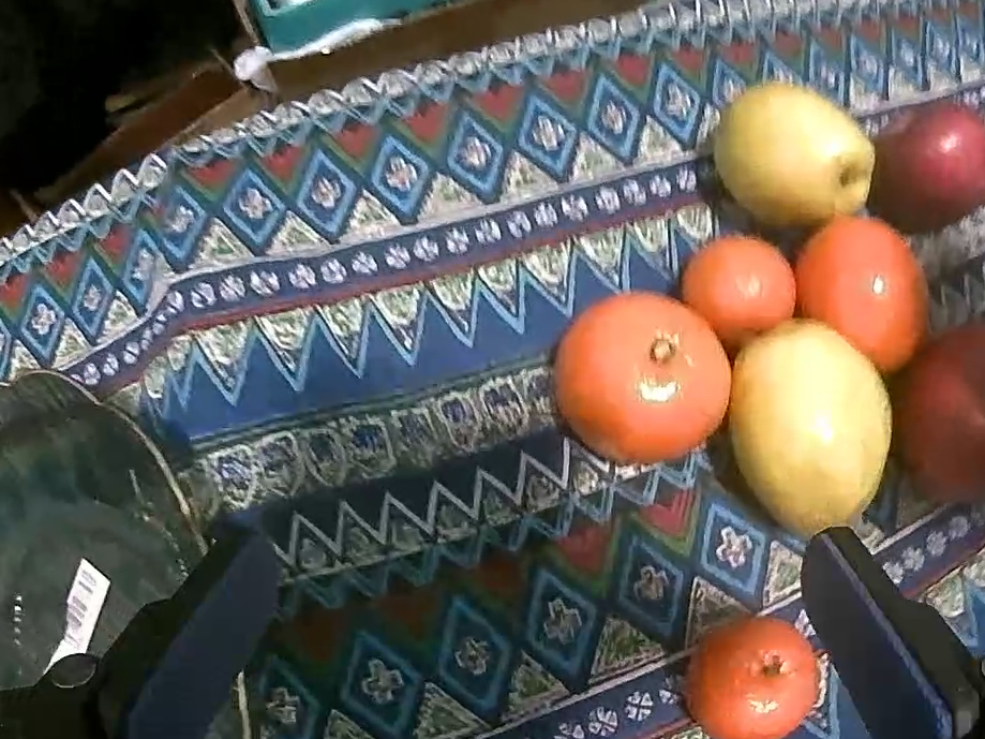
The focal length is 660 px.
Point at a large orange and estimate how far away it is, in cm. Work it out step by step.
Pixel: (638, 372)
Edges: (554, 377), (730, 377)
Size in pixels = 730 - 554 = 176 px
Physical size ~ 6.3 cm
Distance = focal length * physical size / size in pixels = 660 * 6.3 / 176 = 23.6 cm
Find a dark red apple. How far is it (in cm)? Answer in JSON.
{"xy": [936, 160], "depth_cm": 26.0}
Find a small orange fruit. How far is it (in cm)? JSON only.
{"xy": [740, 281], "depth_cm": 25.0}
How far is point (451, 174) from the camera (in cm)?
30.1
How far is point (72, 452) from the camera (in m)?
0.213
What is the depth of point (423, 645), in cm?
21.2
